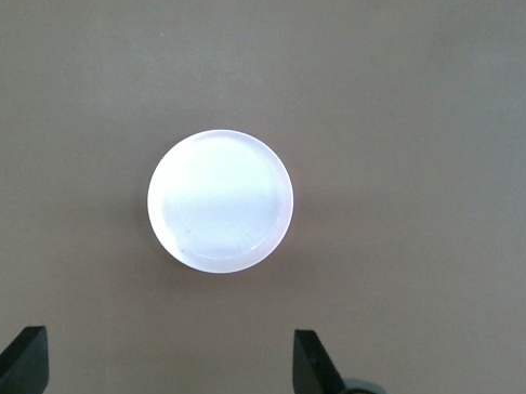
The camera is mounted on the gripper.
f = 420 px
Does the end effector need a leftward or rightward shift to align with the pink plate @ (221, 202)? Right.
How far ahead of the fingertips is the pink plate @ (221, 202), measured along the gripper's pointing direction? ~0.379 m.
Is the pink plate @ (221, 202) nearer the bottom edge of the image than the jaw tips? No.
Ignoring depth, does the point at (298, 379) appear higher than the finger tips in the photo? No.
